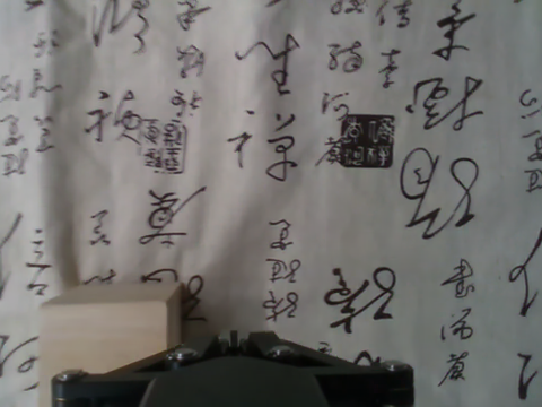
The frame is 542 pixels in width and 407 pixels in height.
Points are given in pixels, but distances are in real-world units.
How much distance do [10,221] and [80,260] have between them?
1.82 inches

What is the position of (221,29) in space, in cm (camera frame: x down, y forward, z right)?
(-10.0, 29.3, -2.8)

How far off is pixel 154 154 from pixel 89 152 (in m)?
0.037

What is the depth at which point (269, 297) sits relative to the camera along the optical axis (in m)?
0.298

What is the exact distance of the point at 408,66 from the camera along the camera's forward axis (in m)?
0.301

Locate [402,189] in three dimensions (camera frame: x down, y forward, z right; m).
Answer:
(-0.008, 0.302, 0.076)

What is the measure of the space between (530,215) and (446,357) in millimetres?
95

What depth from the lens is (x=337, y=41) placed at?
299mm

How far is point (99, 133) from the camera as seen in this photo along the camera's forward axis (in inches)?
11.44

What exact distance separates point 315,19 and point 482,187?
13.7 cm

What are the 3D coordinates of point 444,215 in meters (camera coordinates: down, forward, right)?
(0.007, 0.303, 0.100)

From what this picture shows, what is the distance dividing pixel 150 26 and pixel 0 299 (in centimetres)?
18.0

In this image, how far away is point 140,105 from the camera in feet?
0.957

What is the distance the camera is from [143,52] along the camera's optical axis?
29.1 centimetres

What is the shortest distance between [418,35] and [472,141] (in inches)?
2.72

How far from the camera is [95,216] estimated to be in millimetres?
291

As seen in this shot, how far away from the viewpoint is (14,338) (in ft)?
0.947

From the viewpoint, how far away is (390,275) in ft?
0.989
